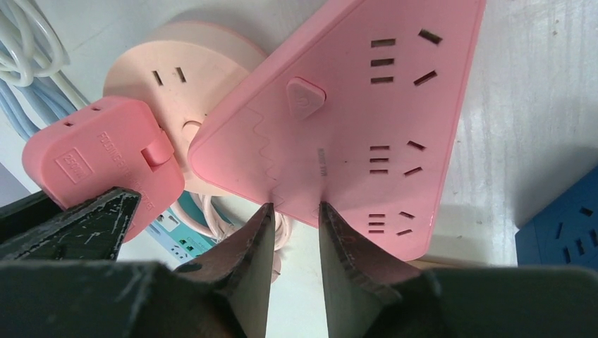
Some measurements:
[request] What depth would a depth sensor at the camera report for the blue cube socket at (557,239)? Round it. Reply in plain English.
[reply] It's 5 in away.
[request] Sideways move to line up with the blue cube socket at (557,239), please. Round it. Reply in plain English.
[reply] About 5 in to the right.
